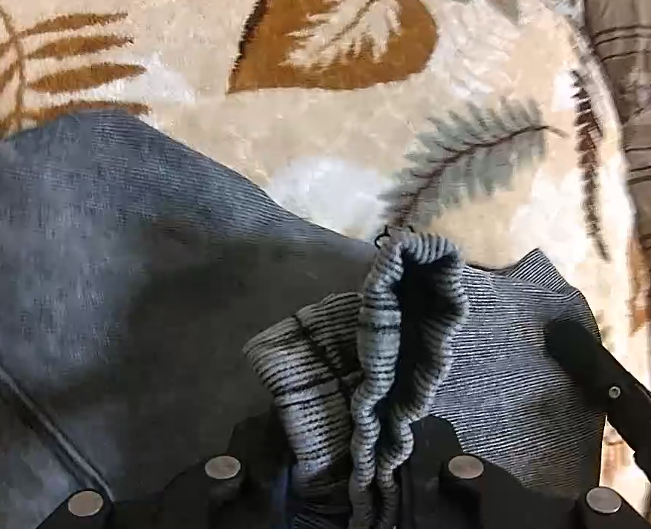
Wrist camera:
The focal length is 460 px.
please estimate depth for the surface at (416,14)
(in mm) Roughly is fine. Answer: 281
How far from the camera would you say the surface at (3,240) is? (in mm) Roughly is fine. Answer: 109
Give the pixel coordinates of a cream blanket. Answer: (188,21)
